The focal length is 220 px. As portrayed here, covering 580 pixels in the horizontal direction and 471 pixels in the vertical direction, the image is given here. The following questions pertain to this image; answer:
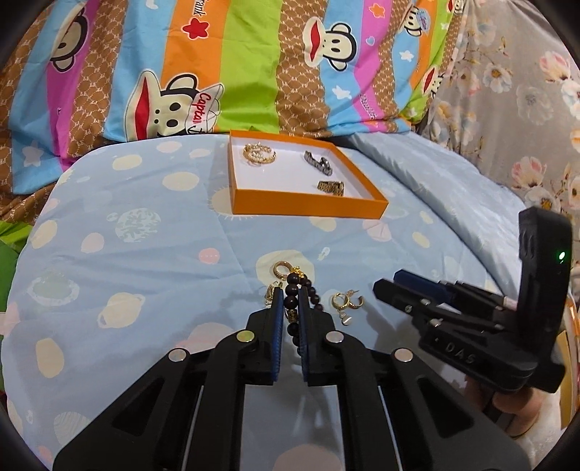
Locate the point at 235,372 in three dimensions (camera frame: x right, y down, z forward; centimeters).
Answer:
(-1.6, 4.1, 5.6)

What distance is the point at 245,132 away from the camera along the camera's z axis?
14.39 inches

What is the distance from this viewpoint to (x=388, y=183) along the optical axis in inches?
16.70

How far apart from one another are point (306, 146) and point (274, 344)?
1.323 feet

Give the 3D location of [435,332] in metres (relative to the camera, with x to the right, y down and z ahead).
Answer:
(0.083, 0.055, 0.098)

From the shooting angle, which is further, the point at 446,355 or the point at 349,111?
the point at 349,111

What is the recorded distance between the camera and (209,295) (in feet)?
0.534

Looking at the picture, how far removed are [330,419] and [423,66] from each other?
1.224m

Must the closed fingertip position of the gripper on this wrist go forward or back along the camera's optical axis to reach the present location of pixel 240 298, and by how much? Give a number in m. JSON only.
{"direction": "forward", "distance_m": 0.038}

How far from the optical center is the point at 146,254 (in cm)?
17.0

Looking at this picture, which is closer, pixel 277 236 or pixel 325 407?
pixel 325 407

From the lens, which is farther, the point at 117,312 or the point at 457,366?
the point at 117,312

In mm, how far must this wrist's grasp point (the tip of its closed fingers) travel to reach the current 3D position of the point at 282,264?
74

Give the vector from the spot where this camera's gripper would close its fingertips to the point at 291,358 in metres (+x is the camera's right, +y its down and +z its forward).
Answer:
(0.002, 0.053, 0.012)

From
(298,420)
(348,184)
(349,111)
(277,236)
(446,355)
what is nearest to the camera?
(446,355)

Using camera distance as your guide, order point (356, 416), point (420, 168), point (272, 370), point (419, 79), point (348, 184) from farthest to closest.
1. point (419, 79)
2. point (420, 168)
3. point (348, 184)
4. point (272, 370)
5. point (356, 416)

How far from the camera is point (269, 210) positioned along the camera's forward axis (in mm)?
245

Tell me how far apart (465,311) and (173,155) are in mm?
420

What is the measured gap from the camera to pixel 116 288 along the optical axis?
139mm

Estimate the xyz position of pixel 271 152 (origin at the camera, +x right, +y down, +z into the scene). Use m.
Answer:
(-0.032, -0.149, 0.382)

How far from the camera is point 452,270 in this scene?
0.263 m

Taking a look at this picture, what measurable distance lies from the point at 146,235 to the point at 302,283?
0.158 metres

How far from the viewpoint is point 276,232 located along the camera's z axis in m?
0.233

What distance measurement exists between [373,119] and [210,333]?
72.3 centimetres

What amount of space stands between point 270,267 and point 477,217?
498 mm

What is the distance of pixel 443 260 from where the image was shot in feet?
0.900

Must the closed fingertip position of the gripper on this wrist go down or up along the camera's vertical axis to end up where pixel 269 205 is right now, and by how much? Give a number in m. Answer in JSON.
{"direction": "up", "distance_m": 0.067}
